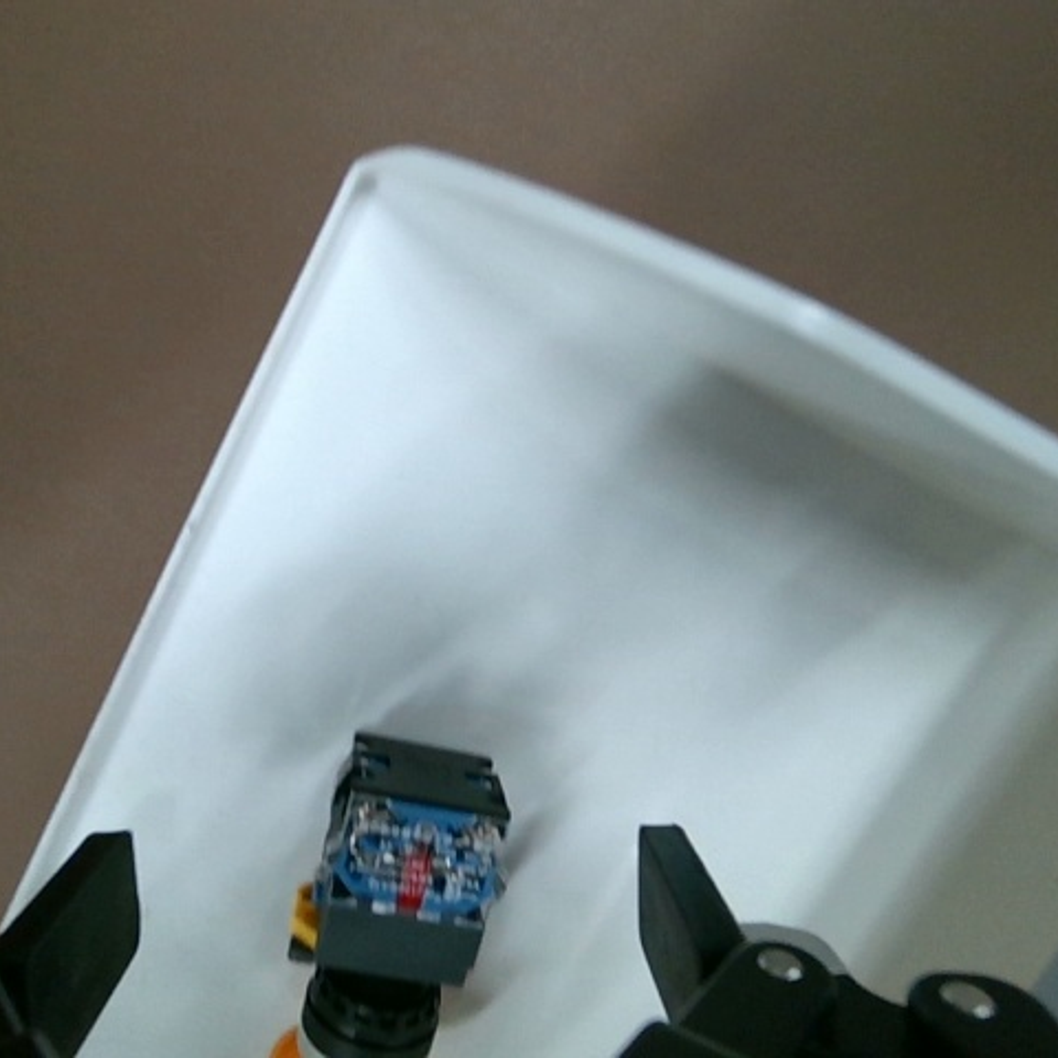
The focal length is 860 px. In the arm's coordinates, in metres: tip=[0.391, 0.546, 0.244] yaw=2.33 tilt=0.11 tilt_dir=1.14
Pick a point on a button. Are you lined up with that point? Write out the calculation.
Button: pixel (415, 862)
Spot straight below the gripper: (388, 824)
Gap right in the image ≈ 0.005 m
Gap up in the image ≈ -0.008 m
Image right, in the arm's axes = (cos(yaw), sin(yaw)) = (cos(2.33), sin(2.33)) = (-0.688, 0.725)
Image up, in the arm's axes = (-sin(yaw), cos(yaw)) = (-0.725, -0.688)
Move = gap right × image right + gap up × image up = 0.005 × (-0.688, 0.725) + (-0.008) × (-0.725, -0.688) = (0.002, 0.009) m
New position = tip + move = (0.391, 0.546) + (0.002, 0.009) = (0.393, 0.555) m
Length of the move = √(0.002² + 0.009²) = 0.009 m
Lined up (within 0.02 m)? 0.009 < 0.02, so yes
